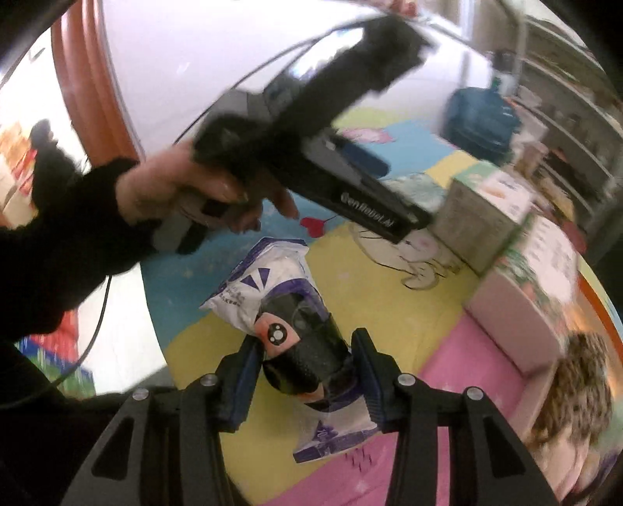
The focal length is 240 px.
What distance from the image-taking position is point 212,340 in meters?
0.142

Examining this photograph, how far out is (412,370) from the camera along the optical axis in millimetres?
127

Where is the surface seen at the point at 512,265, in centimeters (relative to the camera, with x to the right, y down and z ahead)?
(12.3, -0.4, 10.5)

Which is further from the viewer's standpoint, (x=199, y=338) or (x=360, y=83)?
(x=199, y=338)

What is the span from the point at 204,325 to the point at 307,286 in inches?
3.34

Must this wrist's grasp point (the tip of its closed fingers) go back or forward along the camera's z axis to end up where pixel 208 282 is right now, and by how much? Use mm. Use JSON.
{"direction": "forward", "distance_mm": 39}

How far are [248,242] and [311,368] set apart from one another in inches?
4.94

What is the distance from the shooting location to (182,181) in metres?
0.105

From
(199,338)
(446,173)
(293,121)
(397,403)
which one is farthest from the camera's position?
(446,173)

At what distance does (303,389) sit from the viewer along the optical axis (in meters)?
0.092

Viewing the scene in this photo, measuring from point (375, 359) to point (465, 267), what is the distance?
136mm

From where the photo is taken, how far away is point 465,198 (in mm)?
151

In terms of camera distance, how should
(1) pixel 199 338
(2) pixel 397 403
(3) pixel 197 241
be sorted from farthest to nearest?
(3) pixel 197 241
(1) pixel 199 338
(2) pixel 397 403

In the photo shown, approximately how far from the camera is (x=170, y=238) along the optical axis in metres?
0.156

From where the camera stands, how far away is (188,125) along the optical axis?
28.2 centimetres

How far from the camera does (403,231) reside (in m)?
0.131

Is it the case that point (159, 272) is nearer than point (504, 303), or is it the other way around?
point (504, 303)

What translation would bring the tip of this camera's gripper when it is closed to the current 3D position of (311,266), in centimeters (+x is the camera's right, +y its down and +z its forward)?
(0.0, -4.1, 4.4)

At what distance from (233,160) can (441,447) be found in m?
0.192

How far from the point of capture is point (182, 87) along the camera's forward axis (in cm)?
23.1

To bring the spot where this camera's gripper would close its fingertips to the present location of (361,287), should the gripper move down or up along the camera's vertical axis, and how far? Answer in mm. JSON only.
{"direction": "up", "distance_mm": 26}

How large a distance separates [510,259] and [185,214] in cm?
21.1

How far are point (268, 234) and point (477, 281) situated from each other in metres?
0.178

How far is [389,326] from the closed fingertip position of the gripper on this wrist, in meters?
0.053

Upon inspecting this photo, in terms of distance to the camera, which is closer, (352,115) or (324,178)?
(324,178)

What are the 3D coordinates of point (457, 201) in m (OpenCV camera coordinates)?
(0.119, -0.057, 0.159)

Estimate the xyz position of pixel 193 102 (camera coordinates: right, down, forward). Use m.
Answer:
(-0.173, -0.255, 0.261)
